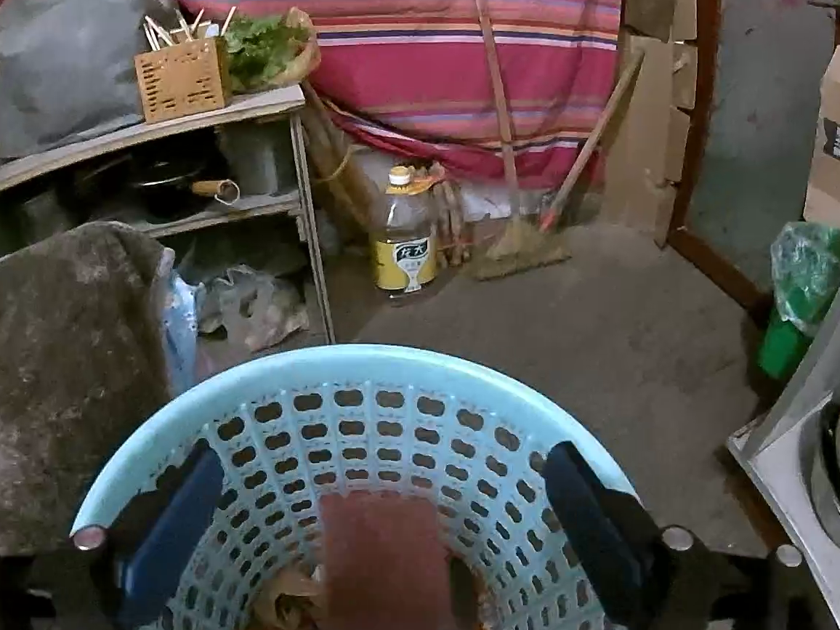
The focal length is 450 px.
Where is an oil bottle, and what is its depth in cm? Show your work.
Position in the image: (401, 232)
Edges: (399, 165), (407, 298)
Size in pixels = √((407 - 399)² + (298 - 165)²) = 133 px
Actual size ≈ 32.6 cm
Distance = focal length · actual size / size in pixels = 450 · 32.6 / 133 = 110.3 cm
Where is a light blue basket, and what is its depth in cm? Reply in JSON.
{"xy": [300, 426], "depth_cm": 25.9}
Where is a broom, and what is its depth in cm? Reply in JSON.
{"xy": [522, 248], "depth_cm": 123.0}
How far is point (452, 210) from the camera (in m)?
1.19
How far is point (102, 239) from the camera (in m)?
0.41
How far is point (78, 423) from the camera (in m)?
0.21
